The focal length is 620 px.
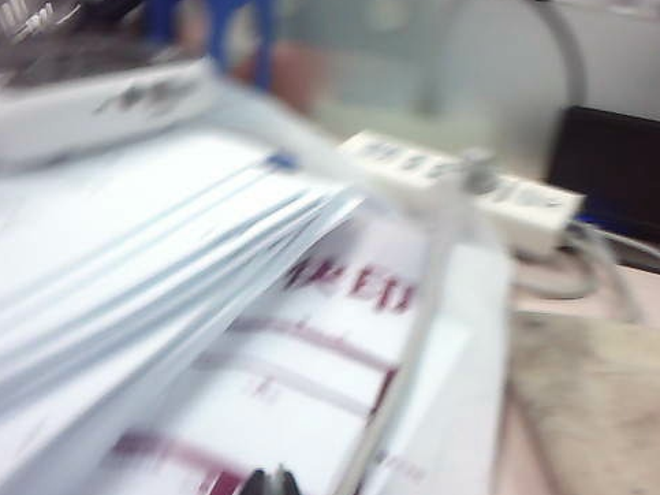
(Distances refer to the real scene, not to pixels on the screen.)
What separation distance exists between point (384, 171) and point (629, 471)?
0.290 metres

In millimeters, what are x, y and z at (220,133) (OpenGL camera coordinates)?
(-76, 79, -429)

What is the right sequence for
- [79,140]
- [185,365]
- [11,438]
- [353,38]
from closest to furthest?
[11,438] < [185,365] < [79,140] < [353,38]

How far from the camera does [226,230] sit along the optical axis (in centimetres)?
32.1

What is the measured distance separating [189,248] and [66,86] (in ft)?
0.387

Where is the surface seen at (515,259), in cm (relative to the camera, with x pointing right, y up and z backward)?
(14.2, -0.9, -47.4)

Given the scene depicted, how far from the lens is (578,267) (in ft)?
1.557

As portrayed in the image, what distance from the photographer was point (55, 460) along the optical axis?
0.231m

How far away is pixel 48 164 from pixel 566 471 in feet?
1.032

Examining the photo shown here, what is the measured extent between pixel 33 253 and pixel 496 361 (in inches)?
9.52

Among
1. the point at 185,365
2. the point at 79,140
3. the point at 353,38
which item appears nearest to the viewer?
the point at 185,365

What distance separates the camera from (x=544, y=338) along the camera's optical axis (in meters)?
0.388

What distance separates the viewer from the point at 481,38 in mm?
594

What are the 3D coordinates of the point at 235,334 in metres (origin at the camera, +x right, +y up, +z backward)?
(-0.050, -0.046, -0.329)

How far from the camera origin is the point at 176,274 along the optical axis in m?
0.293

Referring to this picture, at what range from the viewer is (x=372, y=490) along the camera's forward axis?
0.870 ft

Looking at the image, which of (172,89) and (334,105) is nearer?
(172,89)

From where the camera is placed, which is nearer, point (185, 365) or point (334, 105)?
point (185, 365)

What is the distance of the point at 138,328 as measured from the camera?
0.273m

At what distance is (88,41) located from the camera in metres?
0.426

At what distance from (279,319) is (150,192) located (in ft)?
0.327

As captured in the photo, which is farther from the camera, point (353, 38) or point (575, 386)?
point (353, 38)

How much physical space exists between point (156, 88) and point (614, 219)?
43.1 centimetres
